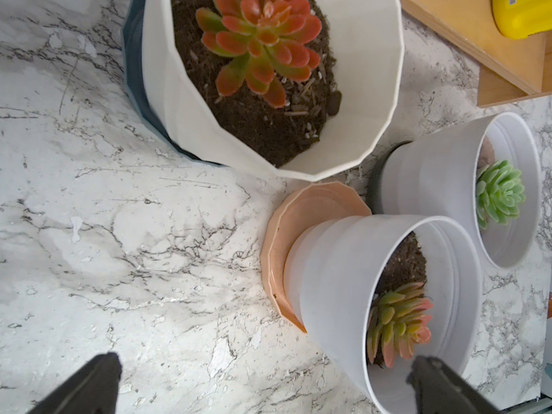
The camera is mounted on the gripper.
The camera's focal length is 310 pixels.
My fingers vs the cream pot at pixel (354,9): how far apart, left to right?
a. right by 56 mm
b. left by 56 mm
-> a. right by 56 mm
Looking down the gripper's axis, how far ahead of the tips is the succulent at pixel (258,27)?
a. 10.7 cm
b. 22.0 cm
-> a. 10.7 cm
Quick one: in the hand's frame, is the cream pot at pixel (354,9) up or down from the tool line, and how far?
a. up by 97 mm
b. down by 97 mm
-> a. up by 97 mm
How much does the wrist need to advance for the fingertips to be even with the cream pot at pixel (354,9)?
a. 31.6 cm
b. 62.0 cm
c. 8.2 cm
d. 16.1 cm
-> d. 16.1 cm
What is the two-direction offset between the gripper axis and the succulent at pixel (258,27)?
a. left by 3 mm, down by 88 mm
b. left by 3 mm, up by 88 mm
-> b. left by 3 mm, up by 88 mm
